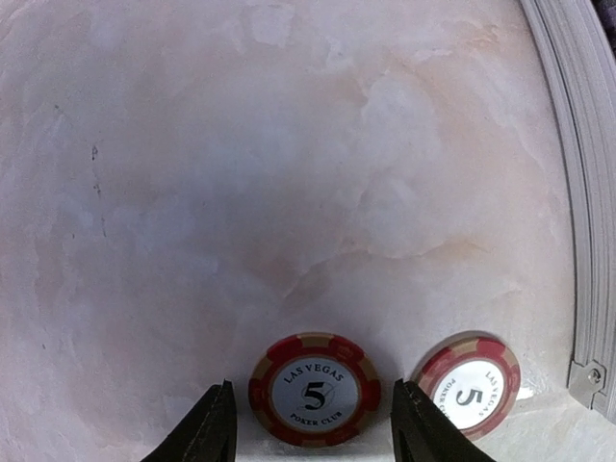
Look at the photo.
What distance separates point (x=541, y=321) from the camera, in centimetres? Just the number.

9.5

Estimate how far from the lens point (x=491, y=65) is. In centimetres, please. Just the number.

9.3

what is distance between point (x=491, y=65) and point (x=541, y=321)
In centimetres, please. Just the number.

8.8

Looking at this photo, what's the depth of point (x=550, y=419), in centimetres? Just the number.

9.5

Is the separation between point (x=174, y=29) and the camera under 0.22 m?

yes

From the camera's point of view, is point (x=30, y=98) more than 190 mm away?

no

